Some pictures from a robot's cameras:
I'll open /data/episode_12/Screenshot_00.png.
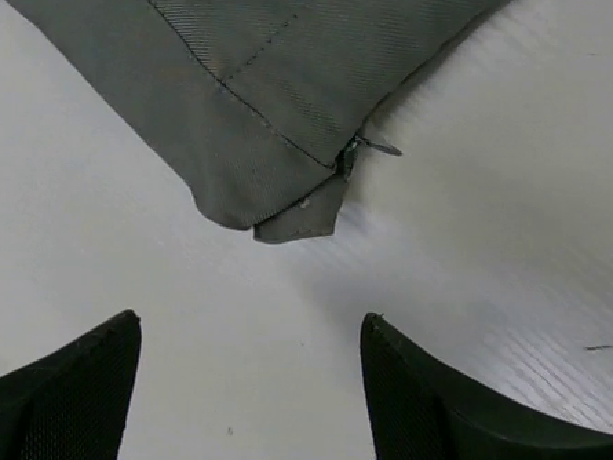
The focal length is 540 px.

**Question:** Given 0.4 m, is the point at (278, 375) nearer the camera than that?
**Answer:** yes

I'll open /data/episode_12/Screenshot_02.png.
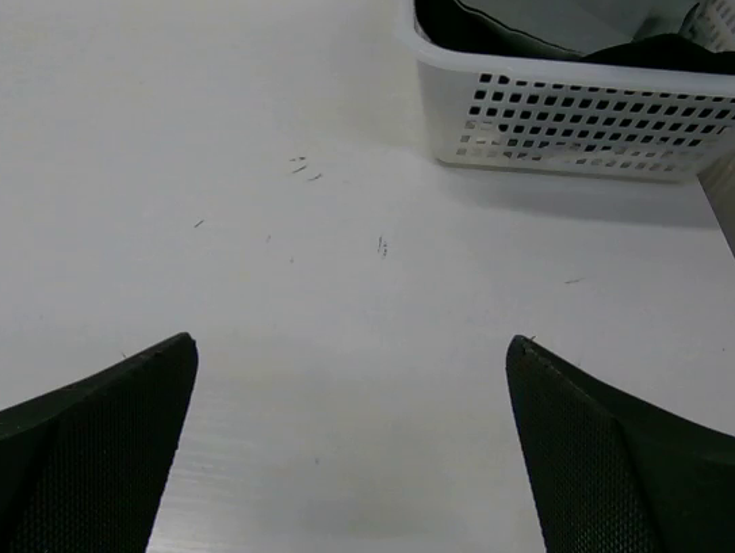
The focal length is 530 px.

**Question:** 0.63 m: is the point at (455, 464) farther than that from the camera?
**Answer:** no

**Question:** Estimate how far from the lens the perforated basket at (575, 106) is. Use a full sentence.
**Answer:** The depth at the perforated basket at (575, 106) is 0.308 m.

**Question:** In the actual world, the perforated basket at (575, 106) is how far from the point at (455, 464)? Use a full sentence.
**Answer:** The 3D distance between the perforated basket at (575, 106) and the point at (455, 464) comes to 0.212 m.

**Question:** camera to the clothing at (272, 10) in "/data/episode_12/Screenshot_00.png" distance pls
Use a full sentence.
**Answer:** The image puts the clothing at (272, 10) in "/data/episode_12/Screenshot_00.png" at a depth of 0.168 m.

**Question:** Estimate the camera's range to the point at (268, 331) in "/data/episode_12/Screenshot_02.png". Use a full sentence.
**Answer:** The point at (268, 331) in "/data/episode_12/Screenshot_02.png" appears at a camera distance of 0.292 m.

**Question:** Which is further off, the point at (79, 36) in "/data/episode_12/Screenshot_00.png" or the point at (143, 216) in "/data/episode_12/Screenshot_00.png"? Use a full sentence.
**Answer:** Of the point at (79, 36) in "/data/episode_12/Screenshot_00.png" and the point at (143, 216) in "/data/episode_12/Screenshot_00.png", the camera is farther from the point at (143, 216) in "/data/episode_12/Screenshot_00.png".

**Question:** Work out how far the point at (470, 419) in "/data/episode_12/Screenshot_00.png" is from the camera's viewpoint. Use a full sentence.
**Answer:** The point at (470, 419) in "/data/episode_12/Screenshot_00.png" lies at roughly 0.077 m from the camera.

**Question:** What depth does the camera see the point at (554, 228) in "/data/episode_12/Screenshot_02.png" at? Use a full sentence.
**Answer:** From where the picture was taken, the point at (554, 228) in "/data/episode_12/Screenshot_02.png" is about 0.349 m away.

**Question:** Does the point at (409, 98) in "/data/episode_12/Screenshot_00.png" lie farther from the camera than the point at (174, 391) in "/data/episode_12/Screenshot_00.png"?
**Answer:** no

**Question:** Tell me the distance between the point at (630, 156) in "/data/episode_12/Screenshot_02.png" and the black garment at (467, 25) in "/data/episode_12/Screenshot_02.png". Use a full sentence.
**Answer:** The vector from the point at (630, 156) in "/data/episode_12/Screenshot_02.png" to the black garment at (467, 25) in "/data/episode_12/Screenshot_02.png" has a length of 0.138 m.

